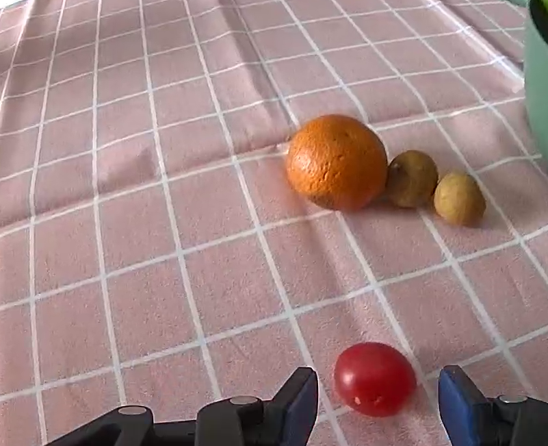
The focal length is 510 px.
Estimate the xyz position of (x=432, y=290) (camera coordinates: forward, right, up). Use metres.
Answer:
(0.210, 0.067, -0.029)

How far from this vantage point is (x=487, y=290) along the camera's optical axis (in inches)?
8.16

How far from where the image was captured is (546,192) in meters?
0.238

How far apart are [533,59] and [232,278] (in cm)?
17.3

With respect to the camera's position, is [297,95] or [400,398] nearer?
[400,398]

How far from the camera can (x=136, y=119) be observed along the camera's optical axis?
0.983ft

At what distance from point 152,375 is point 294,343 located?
0.196 ft

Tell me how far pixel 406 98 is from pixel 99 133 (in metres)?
0.186

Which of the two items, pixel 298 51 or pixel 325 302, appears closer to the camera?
pixel 325 302

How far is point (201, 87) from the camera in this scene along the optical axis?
31.6 cm

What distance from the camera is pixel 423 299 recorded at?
0.207 meters

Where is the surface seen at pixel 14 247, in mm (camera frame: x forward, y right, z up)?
(244, -138, -10)

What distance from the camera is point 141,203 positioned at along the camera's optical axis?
9.99 inches

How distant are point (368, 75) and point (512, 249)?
150mm

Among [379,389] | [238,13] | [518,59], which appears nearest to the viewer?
[379,389]

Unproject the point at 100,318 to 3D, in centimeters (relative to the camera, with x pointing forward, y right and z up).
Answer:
(21.4, -7.8, -4.0)

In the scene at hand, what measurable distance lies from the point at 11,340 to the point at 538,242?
0.830ft

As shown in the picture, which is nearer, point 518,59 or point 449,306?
point 449,306

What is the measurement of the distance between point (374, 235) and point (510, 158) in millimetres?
94

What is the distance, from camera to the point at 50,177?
273mm

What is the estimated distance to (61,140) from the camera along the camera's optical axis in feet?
0.968

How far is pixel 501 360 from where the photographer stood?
0.608ft

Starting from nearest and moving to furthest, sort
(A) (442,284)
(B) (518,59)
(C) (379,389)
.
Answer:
(C) (379,389)
(A) (442,284)
(B) (518,59)
